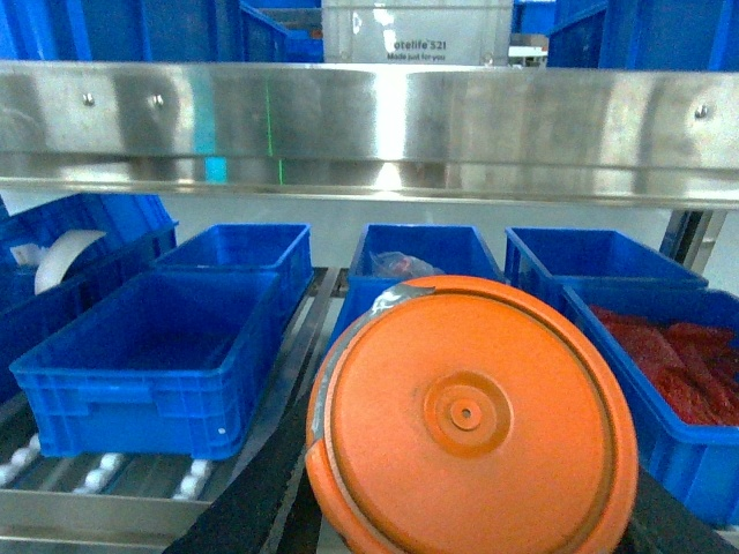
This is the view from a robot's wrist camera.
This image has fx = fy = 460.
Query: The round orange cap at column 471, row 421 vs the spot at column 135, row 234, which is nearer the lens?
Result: The round orange cap at column 471, row 421, by the look of it.
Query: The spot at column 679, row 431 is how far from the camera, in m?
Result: 0.566 m.
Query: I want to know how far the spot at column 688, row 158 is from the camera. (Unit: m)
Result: The depth is 0.347 m.
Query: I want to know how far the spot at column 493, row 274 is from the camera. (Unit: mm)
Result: I'd say 1038 mm.
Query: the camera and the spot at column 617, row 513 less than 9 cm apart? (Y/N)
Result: Y
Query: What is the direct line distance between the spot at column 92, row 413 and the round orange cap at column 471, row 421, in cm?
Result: roughly 78.3 cm
